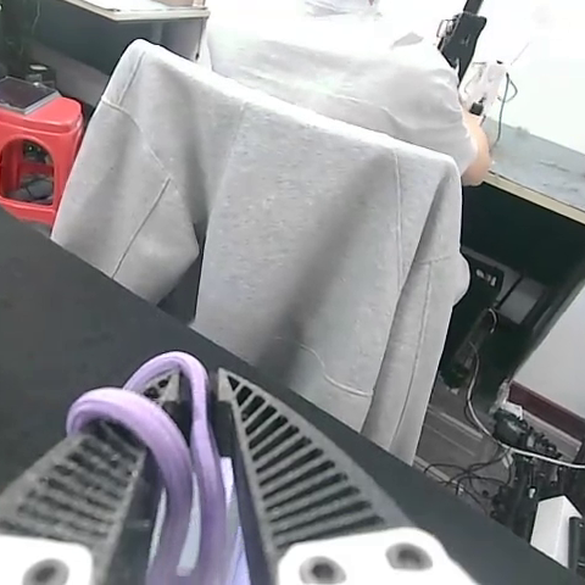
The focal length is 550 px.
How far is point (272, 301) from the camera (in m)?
0.674
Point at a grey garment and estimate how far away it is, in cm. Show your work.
Location: (319, 219)
Endpoints: (72, 174), (449, 317)
Size in pixels = sqrt((449 - 72)^2 + (317 - 174)^2) = 403 px
Real size ≈ 49.3 cm
Depth = focal length * real size / size in pixels = 550 * 49.3 / 403 = 67.3 cm
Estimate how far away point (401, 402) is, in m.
0.649
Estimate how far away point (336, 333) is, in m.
0.661
